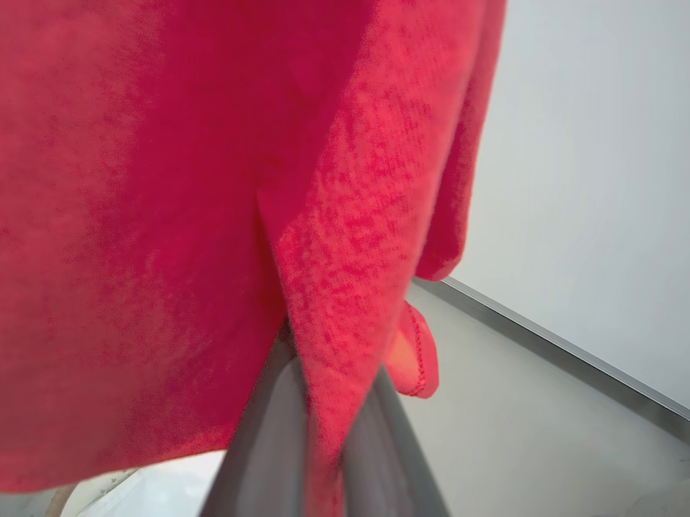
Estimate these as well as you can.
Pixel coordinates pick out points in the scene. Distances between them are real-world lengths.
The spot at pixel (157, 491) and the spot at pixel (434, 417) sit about 0.39 m from each other.
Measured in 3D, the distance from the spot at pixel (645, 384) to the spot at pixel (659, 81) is 0.42 m.
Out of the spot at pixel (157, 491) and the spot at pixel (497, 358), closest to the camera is the spot at pixel (157, 491).
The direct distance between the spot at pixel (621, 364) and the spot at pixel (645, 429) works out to 0.14 m.
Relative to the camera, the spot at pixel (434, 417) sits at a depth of 0.54 m.
